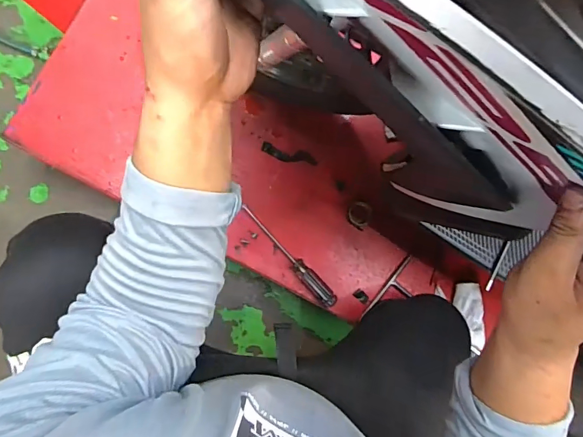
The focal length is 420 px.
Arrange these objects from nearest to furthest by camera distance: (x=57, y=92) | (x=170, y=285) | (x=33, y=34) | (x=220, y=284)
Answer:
(x=170, y=285)
(x=220, y=284)
(x=57, y=92)
(x=33, y=34)

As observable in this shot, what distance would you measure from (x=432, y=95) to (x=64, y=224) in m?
0.36

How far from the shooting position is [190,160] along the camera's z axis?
279 millimetres

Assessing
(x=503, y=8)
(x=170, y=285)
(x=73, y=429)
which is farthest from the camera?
(x=170, y=285)

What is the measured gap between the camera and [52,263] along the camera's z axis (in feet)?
1.41

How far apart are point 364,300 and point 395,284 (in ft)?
0.22

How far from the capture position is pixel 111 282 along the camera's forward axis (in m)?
0.34

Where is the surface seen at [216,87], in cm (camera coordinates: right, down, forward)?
(-4.6, -7.9, 25.7)

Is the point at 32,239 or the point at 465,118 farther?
the point at 32,239

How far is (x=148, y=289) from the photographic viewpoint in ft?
1.08

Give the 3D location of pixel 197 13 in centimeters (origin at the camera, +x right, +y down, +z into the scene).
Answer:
(-4.7, -10.4, 21.4)

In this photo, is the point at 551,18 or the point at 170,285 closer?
the point at 551,18

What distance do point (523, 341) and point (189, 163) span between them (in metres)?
0.26

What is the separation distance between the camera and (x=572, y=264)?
26.2 cm

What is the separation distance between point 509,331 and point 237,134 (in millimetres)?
602

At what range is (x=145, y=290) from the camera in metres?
0.33

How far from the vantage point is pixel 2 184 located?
0.88 m

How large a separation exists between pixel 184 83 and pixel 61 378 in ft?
0.63

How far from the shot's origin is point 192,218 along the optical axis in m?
0.31

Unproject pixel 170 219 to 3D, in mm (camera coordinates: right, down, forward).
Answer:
(-85, 1, 298)

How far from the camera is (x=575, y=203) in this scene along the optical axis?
254 mm

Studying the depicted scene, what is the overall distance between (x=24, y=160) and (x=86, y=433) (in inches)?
32.87

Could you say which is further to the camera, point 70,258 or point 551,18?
point 70,258
